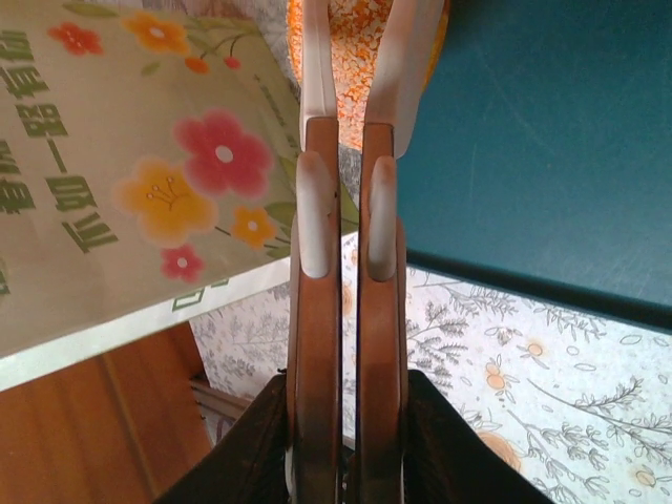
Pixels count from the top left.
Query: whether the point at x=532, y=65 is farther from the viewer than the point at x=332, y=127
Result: yes
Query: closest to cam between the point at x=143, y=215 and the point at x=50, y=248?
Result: the point at x=50, y=248
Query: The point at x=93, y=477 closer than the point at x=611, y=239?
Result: no
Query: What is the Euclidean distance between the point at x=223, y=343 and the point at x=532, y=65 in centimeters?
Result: 52.2 cm
